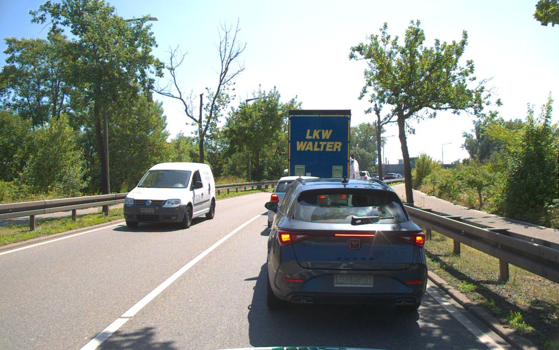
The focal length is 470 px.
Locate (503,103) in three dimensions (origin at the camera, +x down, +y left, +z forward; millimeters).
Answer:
(-2115, -7124, 15261)

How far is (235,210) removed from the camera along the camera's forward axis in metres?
19.2

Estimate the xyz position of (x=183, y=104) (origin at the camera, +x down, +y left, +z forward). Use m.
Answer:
(-3.78, 5.89, 27.59)

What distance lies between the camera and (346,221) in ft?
15.1

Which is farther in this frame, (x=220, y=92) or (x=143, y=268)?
(x=220, y=92)

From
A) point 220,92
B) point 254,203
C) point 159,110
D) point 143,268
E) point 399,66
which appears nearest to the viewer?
point 143,268

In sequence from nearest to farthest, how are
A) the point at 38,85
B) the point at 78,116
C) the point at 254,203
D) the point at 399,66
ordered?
1. the point at 399,66
2. the point at 254,203
3. the point at 38,85
4. the point at 78,116

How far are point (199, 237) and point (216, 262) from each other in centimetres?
353

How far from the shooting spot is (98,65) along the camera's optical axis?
1567cm

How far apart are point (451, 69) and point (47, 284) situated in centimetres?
1499

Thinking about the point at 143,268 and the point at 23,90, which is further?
the point at 23,90

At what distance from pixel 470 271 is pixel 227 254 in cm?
434

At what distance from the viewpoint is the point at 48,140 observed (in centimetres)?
2587

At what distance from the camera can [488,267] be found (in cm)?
703

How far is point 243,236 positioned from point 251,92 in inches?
1215

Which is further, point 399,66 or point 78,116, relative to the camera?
point 78,116

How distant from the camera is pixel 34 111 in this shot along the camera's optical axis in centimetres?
3825

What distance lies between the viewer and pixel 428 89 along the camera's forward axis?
15.2 meters

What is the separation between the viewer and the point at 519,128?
1443 centimetres

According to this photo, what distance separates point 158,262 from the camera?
26.7 ft

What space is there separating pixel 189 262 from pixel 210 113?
21.7 meters

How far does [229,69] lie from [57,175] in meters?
11.4

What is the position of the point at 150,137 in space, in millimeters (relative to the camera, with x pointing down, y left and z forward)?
(-2038, 8296, 29299)
